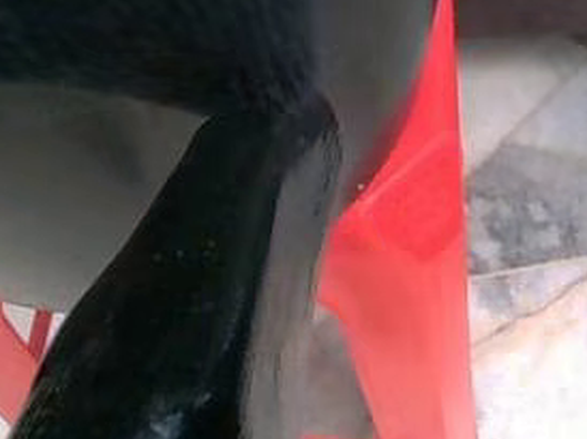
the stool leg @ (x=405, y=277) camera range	34 centimeters
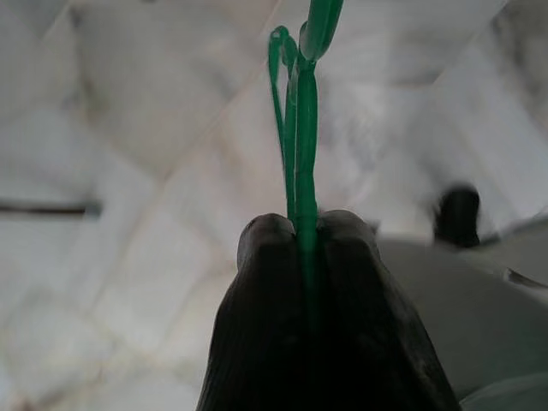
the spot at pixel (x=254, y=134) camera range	61 centimeters
